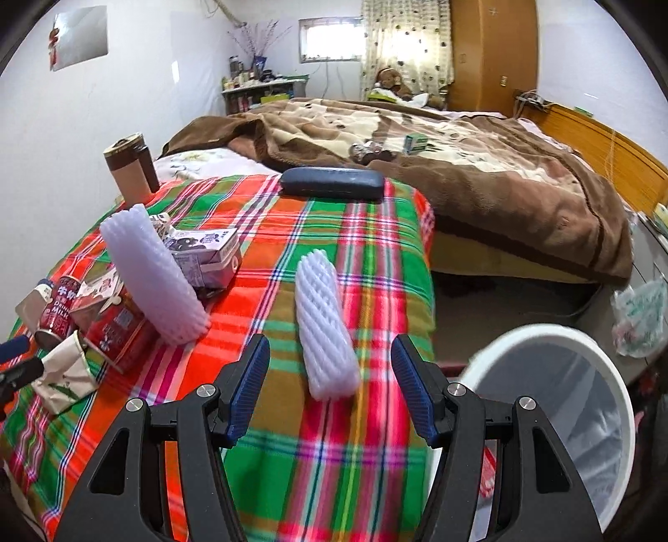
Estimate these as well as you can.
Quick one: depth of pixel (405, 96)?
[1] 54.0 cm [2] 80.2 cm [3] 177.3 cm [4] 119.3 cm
3

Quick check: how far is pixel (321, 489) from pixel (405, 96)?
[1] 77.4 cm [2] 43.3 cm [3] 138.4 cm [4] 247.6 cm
4

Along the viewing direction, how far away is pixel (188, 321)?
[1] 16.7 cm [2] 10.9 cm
1

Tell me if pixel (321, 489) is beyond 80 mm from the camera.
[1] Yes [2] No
1

